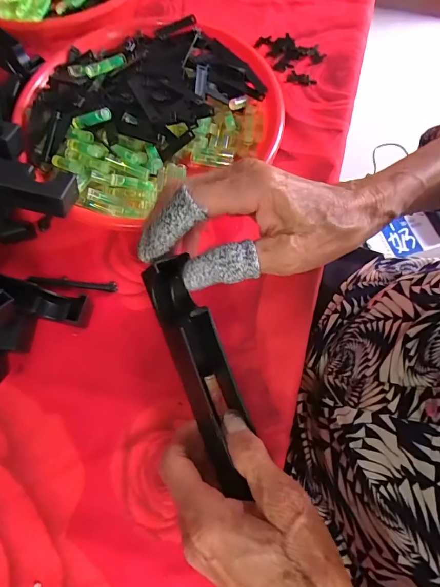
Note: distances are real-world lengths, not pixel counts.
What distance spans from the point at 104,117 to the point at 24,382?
0.236m

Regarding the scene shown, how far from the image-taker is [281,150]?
0.376 meters

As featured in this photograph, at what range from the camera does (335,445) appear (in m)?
0.315

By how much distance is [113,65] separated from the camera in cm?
38.0

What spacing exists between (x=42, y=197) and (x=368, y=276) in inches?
12.78

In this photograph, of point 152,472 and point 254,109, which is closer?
point 152,472

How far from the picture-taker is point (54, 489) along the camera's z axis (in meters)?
0.288

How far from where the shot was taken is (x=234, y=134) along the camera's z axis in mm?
375

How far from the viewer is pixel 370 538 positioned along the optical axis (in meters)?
0.299

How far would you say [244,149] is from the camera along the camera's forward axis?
371 millimetres

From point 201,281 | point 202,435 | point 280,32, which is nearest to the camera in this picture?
point 201,281

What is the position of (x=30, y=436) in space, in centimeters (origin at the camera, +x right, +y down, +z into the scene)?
(-14.8, 11.2, 30.2)

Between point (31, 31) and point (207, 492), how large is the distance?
1.601ft

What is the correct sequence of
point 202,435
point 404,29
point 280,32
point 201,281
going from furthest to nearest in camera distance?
point 404,29 > point 280,32 > point 202,435 > point 201,281

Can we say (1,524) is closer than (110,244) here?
Yes

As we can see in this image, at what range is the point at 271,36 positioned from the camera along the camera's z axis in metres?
0.426

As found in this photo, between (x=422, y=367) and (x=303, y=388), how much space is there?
118 millimetres

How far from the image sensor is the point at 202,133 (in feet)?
1.193

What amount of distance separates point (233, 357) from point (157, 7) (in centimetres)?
42.2

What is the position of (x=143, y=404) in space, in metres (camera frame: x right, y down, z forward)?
(-0.059, 0.087, 0.301)

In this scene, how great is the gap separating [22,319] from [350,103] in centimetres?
37.7

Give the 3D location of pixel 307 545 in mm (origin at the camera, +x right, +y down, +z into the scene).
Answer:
(43, 123, 189)

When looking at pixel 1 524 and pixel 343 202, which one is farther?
pixel 1 524
